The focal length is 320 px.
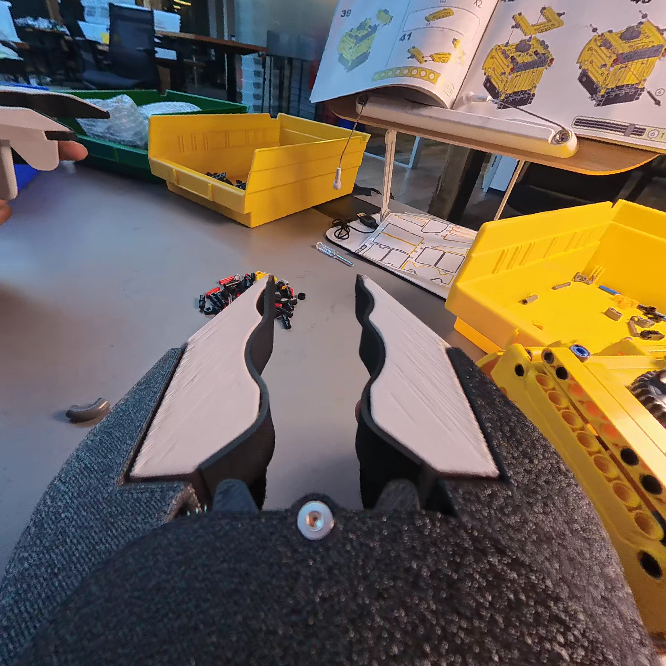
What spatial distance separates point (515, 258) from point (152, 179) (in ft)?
1.773

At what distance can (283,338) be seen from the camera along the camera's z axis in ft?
0.903

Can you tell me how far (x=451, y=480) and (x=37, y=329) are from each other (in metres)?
0.308

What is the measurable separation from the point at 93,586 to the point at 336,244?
1.357ft

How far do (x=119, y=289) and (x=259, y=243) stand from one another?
16.8 cm

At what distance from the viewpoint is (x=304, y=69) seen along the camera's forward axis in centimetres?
454.0

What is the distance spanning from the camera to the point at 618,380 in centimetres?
13.4

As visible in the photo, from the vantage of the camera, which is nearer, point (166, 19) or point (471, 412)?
point (471, 412)

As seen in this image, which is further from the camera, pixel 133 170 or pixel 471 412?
pixel 133 170

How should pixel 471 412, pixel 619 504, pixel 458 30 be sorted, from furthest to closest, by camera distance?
pixel 458 30 → pixel 619 504 → pixel 471 412

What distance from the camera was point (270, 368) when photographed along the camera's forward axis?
24.7 cm

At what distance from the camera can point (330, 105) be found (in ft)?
1.187

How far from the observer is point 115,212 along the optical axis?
16.16 inches

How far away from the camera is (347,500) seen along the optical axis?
0.185 m

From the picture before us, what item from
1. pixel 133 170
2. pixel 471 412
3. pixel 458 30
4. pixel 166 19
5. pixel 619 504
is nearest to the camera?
pixel 471 412

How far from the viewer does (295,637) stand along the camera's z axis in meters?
0.043

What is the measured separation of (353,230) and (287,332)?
0.797 ft

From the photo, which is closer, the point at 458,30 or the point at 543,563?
the point at 543,563

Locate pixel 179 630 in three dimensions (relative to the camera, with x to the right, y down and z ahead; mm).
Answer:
(-20, 37, 43)

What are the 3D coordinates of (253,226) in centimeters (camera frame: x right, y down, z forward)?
(-11.0, -14.7, 42.8)

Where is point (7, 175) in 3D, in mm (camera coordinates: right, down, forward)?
(-222, -107, 203)

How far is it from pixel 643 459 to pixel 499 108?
31.3 cm

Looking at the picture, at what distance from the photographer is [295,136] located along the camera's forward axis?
61.3 centimetres
